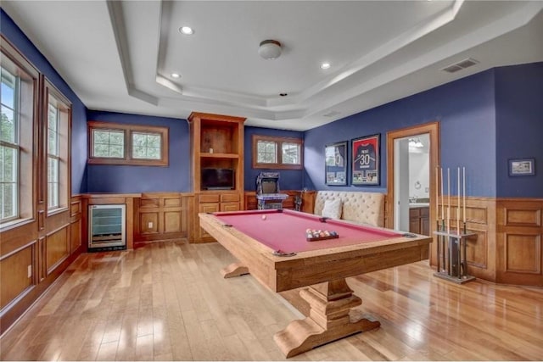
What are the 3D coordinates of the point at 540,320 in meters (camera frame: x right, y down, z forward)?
(2.35, 1.22, 2.39)

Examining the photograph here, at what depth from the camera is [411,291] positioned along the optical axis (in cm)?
304

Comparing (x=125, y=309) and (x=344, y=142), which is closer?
(x=125, y=309)

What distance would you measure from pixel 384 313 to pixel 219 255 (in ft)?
9.13

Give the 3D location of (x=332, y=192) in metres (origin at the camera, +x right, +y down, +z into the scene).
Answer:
(1.30, 0.24, 5.88)

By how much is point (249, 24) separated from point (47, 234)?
127 inches

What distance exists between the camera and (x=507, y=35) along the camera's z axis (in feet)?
8.28

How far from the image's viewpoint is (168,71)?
155 inches

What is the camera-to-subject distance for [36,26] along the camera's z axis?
7.89 ft

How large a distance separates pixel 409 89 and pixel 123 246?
5.38 meters

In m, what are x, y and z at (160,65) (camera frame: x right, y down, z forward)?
(-1.51, -1.57, 3.73)

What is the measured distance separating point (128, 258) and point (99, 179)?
1.91 meters

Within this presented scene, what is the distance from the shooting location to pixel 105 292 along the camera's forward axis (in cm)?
300

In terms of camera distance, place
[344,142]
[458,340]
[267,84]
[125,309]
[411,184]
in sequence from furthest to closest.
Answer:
[411,184], [344,142], [267,84], [125,309], [458,340]

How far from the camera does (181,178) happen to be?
5.95 metres

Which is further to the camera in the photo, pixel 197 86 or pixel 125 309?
pixel 197 86

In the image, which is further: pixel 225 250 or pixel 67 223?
pixel 225 250

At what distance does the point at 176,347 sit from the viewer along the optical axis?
2018 mm

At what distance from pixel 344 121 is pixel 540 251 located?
3.69 meters

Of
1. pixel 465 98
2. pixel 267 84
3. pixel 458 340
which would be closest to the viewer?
pixel 458 340

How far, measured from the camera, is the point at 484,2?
7.49 feet

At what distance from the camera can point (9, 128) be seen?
2.57 meters

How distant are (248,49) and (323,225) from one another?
2.24m
